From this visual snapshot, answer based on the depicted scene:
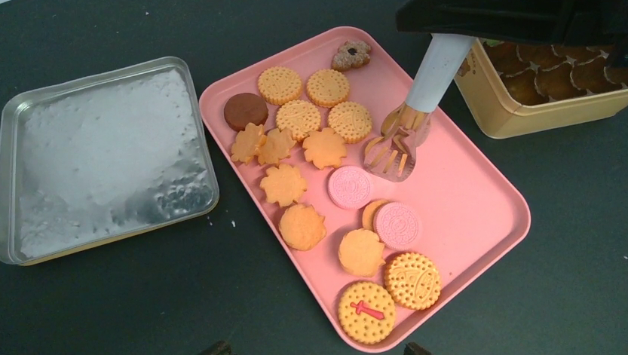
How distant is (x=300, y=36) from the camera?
1.318 feet

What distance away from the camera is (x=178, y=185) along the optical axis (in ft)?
1.020

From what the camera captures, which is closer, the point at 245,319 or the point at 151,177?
the point at 245,319

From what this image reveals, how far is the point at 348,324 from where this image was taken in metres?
0.263

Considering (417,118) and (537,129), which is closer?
(417,118)

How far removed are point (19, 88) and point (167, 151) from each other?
7.46 inches

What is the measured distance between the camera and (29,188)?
30.5cm

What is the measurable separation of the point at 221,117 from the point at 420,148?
210mm

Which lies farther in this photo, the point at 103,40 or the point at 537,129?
the point at 103,40

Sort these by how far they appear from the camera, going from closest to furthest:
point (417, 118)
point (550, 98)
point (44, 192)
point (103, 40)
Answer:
point (417, 118) < point (44, 192) < point (550, 98) < point (103, 40)

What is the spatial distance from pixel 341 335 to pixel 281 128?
197mm

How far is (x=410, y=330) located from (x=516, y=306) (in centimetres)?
10.4

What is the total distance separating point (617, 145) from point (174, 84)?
0.492 meters

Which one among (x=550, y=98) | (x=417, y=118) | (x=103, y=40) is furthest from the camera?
(x=103, y=40)

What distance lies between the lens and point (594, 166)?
0.346m

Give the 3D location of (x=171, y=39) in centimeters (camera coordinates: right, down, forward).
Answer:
(-17.0, -16.4, 39.1)

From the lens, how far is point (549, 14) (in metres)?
0.166

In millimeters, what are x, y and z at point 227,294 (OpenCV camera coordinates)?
(-74, 99, 278)

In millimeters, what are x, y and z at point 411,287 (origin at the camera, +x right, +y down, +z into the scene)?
(82, 93, 273)

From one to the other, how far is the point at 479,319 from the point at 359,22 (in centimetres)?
35.8

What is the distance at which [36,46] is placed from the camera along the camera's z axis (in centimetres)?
38.0

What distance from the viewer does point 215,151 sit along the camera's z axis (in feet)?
1.089

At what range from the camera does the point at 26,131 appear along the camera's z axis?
0.328 meters
